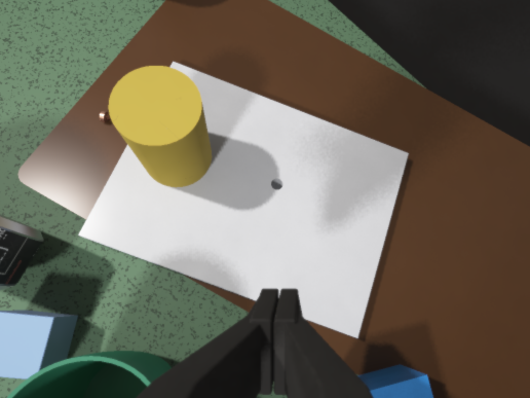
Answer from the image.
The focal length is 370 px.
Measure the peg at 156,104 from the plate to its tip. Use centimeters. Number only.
6.8

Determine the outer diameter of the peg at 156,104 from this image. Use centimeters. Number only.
4.5

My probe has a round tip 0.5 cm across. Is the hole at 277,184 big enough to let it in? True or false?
True.

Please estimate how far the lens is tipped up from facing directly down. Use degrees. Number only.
16

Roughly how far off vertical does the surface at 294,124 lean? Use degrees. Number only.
90

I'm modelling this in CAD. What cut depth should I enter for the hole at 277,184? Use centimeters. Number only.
0.9

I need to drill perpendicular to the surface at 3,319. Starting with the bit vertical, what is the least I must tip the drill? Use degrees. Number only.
0

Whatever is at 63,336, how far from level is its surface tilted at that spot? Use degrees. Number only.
90

